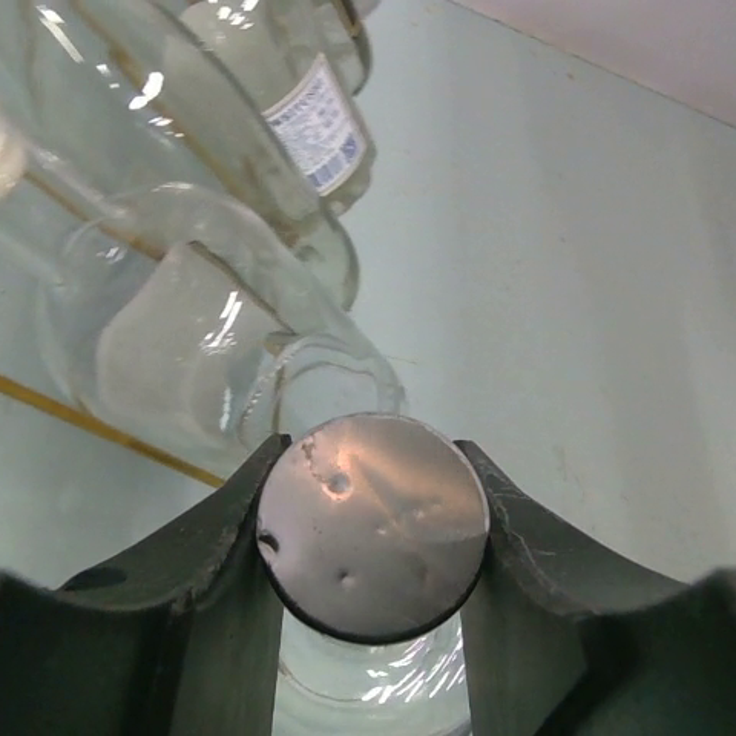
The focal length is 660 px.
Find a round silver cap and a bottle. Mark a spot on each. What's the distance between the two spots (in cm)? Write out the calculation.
Round silver cap: at (371, 506), depth: about 10.1 cm
Bottle: at (204, 348), depth: about 21.6 cm
Difference in the image plane: about 6.4 cm
Depth difference = 21.6 - 10.1 = 11.5 cm
Total distance = sqrt(difference in the image plane^2 + depth difference^2) = sqrt(6.4^2 + 11.5^2) = 13.2 cm
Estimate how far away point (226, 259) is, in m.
0.219
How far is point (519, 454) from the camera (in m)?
0.428
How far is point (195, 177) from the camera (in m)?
0.279
